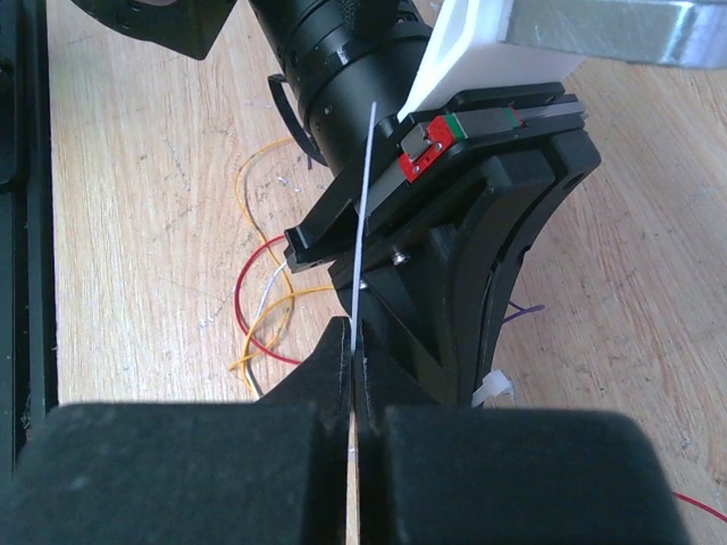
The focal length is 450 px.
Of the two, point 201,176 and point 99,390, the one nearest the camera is point 99,390.
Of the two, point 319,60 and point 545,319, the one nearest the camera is point 319,60.
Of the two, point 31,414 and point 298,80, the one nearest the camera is point 298,80.
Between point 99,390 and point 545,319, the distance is 26 centimetres.
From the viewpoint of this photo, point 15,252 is 29 centimetres away.
